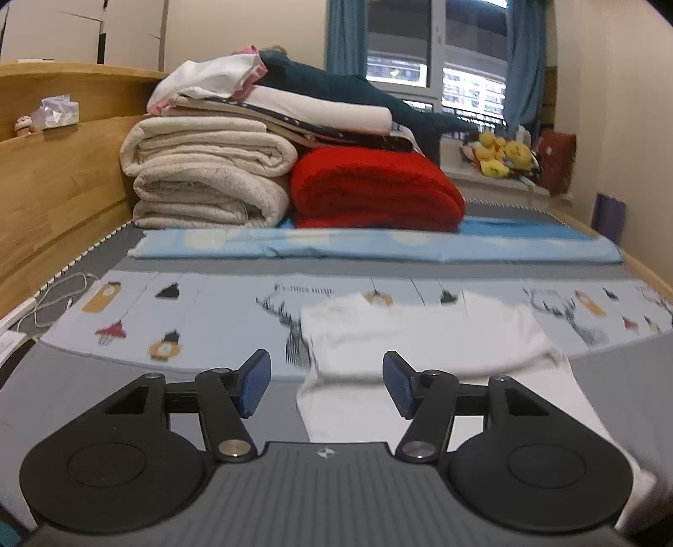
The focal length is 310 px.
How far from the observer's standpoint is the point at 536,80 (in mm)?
1562

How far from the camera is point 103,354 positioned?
0.44 meters

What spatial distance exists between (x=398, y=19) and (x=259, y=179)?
6.527 ft

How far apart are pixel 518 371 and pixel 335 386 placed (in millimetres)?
315

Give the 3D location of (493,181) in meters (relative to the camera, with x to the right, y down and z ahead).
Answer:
(0.847, -0.519, 1.406)

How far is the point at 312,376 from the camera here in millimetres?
450

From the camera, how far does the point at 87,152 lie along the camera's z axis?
0.70 metres

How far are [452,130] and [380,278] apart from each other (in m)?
0.69

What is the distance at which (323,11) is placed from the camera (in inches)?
41.36

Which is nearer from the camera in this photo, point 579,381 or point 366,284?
point 579,381

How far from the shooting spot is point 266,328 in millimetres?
547

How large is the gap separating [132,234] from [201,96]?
51.0cm

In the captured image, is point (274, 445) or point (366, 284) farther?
point (366, 284)

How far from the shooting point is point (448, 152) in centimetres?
190.0

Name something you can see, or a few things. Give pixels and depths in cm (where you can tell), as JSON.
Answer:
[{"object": "white garment", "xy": [421, 337], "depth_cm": 53.8}, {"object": "plush red blanket", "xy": [375, 190], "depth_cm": 91.8}, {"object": "smooth folded light-blue cloth", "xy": [379, 251], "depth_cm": 83.3}, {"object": "white cable", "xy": [59, 299]}, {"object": "pale printed sheet", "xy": [190, 312], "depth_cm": 57.1}, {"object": "wooden headboard", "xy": [55, 181]}]

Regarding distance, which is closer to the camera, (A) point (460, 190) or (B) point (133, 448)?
(B) point (133, 448)

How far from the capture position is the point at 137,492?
4.0 centimetres

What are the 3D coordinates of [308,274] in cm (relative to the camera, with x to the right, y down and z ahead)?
(-4.9, -1.5, 73.0)
